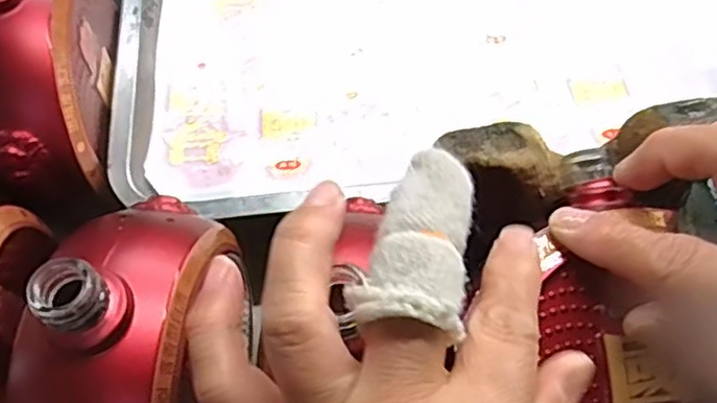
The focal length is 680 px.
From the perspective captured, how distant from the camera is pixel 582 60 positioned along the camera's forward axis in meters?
0.40

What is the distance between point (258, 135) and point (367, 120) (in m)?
0.06

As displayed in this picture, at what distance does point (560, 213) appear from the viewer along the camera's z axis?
0.24 metres

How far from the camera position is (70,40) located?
33.0 centimetres

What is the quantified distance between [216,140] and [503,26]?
0.18 meters

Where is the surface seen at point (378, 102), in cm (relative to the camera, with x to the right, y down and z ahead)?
(1.2, -5.6, 39.0)

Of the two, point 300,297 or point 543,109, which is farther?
point 543,109

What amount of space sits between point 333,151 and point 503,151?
0.415ft

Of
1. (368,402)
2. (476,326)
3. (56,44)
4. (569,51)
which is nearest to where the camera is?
(368,402)

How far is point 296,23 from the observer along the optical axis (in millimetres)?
428

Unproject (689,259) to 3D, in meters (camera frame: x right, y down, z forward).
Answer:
(0.102, 0.018, 0.207)

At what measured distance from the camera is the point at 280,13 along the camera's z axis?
0.43 m

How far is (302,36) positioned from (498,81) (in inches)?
4.83

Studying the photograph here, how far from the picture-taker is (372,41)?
1.360 ft

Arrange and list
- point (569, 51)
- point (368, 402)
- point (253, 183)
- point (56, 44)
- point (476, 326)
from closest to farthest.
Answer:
point (368, 402) → point (476, 326) → point (56, 44) → point (253, 183) → point (569, 51)

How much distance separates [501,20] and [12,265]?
301mm

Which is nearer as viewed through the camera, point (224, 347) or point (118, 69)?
point (224, 347)

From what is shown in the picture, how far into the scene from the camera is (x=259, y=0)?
0.44 meters

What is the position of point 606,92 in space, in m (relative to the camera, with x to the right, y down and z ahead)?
(0.141, -0.061, 0.386)

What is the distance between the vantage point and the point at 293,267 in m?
0.18

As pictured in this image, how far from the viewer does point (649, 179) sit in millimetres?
236

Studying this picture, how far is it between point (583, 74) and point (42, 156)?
0.957 feet
